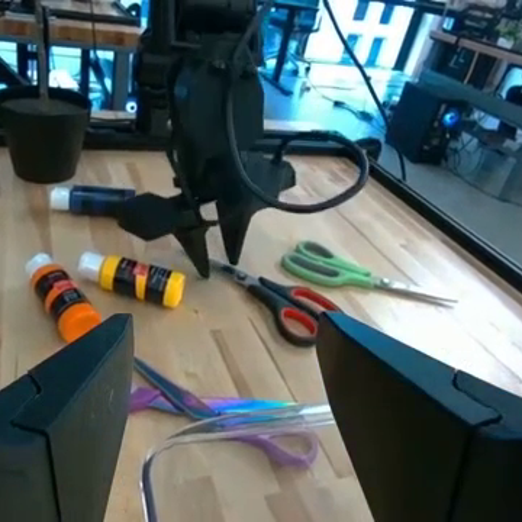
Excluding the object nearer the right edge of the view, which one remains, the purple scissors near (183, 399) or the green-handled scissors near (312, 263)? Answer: the purple scissors
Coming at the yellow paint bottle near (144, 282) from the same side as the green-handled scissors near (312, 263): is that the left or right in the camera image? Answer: right
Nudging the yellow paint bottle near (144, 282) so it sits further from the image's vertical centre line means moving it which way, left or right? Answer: left
